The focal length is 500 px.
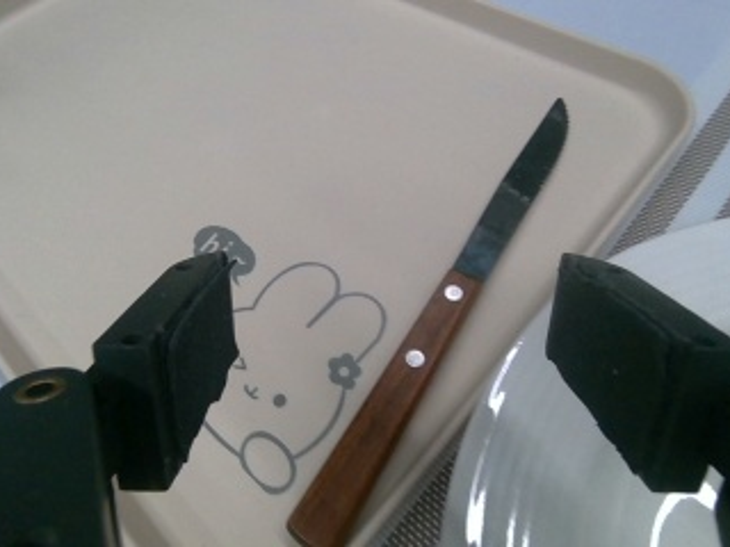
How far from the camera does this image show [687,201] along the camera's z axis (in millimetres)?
191

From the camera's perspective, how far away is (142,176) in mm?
224

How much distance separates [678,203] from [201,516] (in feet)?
0.66

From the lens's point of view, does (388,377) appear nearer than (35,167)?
Yes

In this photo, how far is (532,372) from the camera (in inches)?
5.00

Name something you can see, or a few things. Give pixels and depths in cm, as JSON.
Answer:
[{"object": "knife", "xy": [445, 317], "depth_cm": 16.1}, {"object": "tray", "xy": [156, 137], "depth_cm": 23.7}]

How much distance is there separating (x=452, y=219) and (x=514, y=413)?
0.291ft

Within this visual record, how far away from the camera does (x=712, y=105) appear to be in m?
0.21

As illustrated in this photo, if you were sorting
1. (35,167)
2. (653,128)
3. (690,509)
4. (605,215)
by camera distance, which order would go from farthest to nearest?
(35,167) > (653,128) > (605,215) > (690,509)

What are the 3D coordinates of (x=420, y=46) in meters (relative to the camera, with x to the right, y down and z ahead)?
(0.028, -0.115, 0.251)

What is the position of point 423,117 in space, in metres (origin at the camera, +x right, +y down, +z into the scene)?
(0.026, -0.070, 0.224)

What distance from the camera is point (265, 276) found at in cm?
18.8

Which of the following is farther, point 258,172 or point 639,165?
point 258,172

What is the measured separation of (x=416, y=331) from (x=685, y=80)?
176 millimetres

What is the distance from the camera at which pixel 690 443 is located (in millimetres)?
72

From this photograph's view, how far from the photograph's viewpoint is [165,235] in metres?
0.20

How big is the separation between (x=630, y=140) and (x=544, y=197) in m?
0.05

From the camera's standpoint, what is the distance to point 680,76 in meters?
0.23
